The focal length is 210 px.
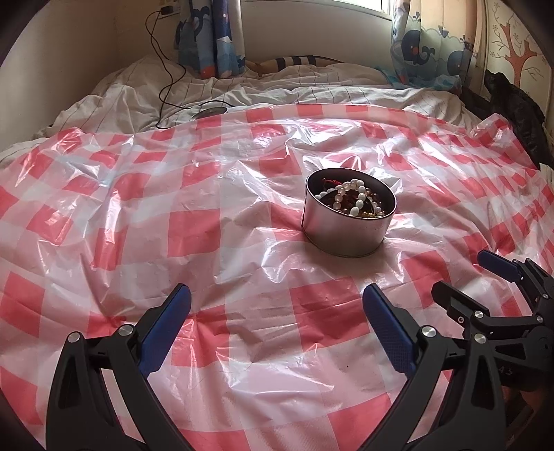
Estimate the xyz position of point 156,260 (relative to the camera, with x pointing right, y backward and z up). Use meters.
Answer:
(-0.115, -0.182, -0.033)

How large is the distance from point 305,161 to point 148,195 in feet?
0.739

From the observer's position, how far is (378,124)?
0.403 meters

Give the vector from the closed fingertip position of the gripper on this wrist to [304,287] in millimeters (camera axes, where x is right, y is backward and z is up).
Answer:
(24, -38, -15)

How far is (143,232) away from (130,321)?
0.312ft

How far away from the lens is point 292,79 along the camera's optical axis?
0.622 metres

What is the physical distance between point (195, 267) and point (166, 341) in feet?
0.377

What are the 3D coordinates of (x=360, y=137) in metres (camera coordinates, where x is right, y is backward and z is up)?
(0.166, -0.366, 0.170)

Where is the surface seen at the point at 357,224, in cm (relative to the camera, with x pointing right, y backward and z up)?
(7.0, -17.5, 0.1)

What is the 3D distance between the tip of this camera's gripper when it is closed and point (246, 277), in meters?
0.052

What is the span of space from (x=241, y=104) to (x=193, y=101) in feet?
0.531

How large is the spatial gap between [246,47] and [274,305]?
97.4 centimetres

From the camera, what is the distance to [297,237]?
214mm

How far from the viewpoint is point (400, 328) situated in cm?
6.5

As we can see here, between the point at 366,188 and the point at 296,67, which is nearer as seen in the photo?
the point at 366,188

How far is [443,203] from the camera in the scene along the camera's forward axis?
0.226 metres

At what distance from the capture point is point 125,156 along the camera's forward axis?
0.328 m

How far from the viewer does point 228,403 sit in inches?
4.09

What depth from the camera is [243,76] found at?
2.127 feet

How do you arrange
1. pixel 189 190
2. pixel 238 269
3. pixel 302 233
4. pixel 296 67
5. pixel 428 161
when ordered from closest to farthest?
pixel 238 269, pixel 302 233, pixel 189 190, pixel 428 161, pixel 296 67

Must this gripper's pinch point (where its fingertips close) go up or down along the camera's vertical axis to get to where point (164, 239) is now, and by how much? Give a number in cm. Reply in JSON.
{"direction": "up", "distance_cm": 2.1}

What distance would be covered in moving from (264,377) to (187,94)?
2.399ft

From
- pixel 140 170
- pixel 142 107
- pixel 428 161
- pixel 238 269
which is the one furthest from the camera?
pixel 142 107

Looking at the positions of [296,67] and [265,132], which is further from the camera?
[296,67]

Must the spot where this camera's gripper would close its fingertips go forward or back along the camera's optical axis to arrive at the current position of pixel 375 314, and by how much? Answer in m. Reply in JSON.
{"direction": "back", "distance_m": 0.044}

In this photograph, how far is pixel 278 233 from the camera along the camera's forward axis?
21.4cm

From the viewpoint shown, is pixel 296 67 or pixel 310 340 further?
pixel 296 67
